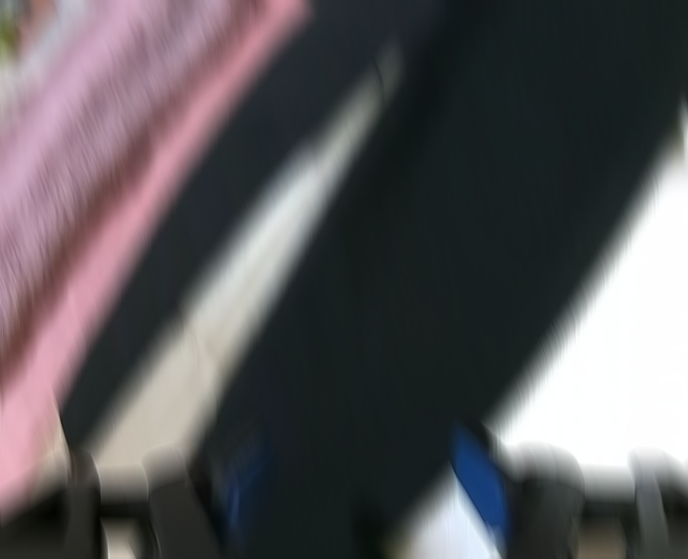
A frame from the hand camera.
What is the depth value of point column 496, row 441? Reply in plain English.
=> The estimated depth of point column 496, row 441 from the camera is 0.165 metres.
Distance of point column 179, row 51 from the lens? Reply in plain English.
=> The depth of point column 179, row 51 is 0.446 metres.
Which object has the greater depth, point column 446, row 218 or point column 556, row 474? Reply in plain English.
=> In this photo, of point column 446, row 218 and point column 556, row 474, the more distant one is point column 446, row 218.
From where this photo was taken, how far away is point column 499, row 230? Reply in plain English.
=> The distance from the camera to point column 499, row 230 is 0.198 metres.
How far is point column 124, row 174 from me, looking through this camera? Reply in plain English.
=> The camera depth at point column 124, row 174 is 0.459 metres.
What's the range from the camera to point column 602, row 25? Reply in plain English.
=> Point column 602, row 25 appears at a camera distance of 0.205 metres.
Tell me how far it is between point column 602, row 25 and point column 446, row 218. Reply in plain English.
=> Measured in 3D, the distance from point column 602, row 25 to point column 446, row 218 is 0.126 metres.
